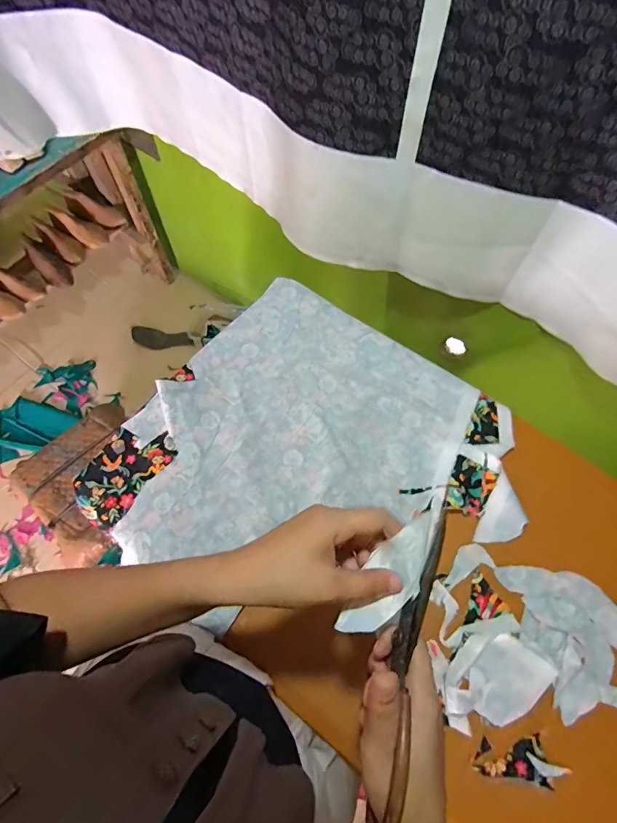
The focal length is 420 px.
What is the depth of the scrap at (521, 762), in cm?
46.2
